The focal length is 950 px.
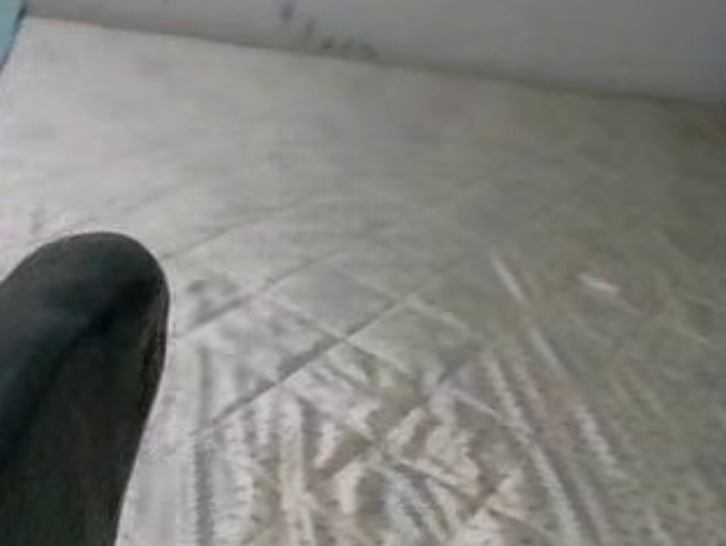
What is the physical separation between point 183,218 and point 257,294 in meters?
0.139

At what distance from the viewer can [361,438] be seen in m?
0.693

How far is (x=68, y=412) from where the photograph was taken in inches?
3.03

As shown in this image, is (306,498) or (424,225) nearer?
(306,498)

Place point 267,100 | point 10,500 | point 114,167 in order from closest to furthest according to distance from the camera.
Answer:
1. point 10,500
2. point 114,167
3. point 267,100

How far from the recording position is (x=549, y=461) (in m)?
0.708

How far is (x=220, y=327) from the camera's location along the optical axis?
776 millimetres

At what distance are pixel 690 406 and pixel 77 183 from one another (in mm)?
609

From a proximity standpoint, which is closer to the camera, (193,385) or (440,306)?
(193,385)

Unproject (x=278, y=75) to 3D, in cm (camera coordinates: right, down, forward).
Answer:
(-11.6, -27.7, 132.2)

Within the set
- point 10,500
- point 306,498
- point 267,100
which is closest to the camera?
point 10,500

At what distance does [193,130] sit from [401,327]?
411 mm

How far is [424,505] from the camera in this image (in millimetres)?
645

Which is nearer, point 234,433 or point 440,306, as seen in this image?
point 234,433

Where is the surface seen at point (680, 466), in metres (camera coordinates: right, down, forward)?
(0.250, 0.151, 0.734)

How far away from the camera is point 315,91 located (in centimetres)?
129.8

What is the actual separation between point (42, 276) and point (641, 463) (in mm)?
701

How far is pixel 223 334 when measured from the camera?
0.767m

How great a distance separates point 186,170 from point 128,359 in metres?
0.942

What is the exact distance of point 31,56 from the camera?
3.894 ft

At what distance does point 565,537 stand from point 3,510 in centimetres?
62.1

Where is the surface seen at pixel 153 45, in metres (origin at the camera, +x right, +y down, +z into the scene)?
(-0.288, -0.317, 1.316)

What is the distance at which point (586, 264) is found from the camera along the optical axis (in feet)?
3.296
